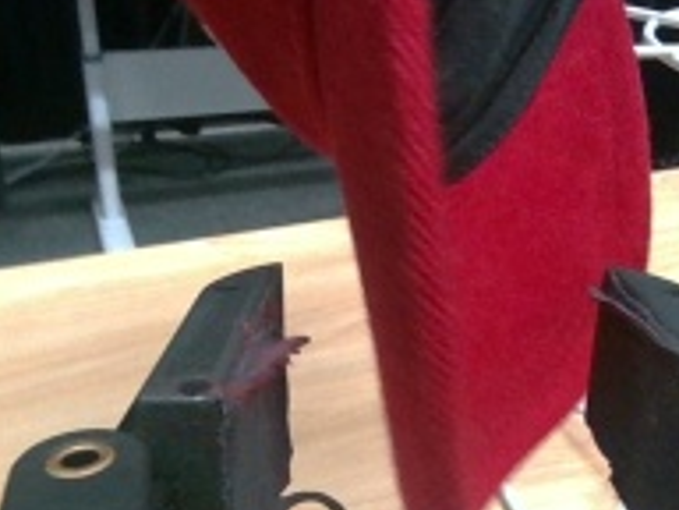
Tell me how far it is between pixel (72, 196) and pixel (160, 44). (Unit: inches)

16.7 inches

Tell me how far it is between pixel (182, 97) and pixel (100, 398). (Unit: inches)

55.2 inches

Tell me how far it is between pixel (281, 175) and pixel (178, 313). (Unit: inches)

65.1 inches

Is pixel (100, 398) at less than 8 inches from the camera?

no

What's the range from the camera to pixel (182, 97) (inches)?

67.1 inches

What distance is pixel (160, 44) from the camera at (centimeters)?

186.3 centimeters

